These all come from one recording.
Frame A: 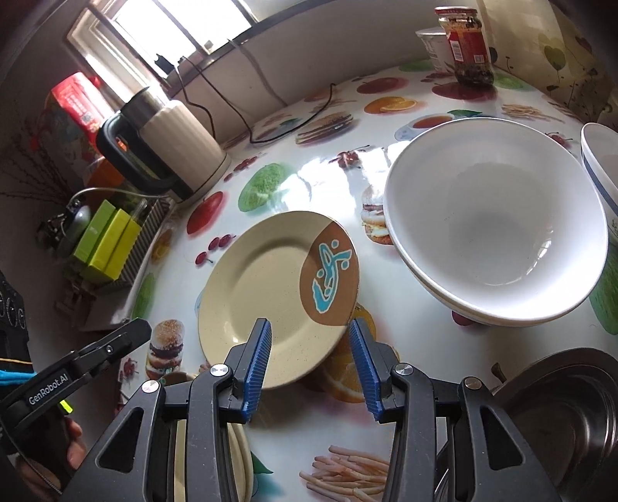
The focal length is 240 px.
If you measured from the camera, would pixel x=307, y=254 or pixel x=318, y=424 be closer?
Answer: pixel x=318, y=424
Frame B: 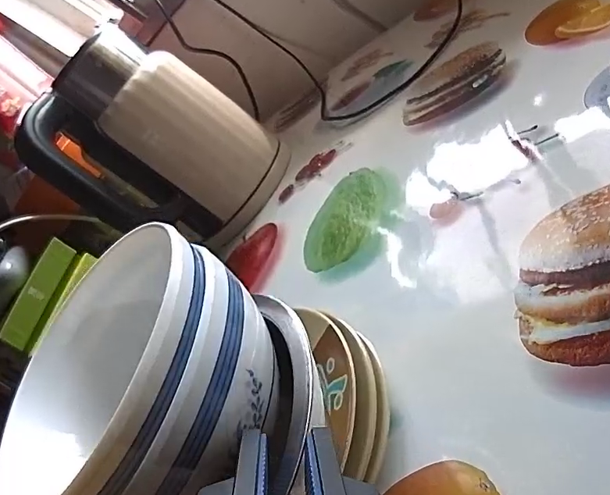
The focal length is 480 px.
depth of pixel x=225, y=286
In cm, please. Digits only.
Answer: 13.5
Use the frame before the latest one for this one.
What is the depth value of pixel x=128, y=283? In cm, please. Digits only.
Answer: 37.7
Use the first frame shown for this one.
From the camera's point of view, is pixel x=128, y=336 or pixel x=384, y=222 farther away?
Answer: pixel x=384, y=222
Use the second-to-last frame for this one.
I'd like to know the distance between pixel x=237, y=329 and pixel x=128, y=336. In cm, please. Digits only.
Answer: 8.8
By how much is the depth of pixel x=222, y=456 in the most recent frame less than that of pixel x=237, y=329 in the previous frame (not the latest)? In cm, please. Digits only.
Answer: 6.9
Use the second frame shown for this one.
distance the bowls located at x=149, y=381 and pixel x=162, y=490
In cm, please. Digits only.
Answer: 2.9
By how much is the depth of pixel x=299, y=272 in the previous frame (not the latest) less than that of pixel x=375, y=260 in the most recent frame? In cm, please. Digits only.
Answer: 9.5
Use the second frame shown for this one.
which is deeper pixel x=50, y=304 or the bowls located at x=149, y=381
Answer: pixel x=50, y=304
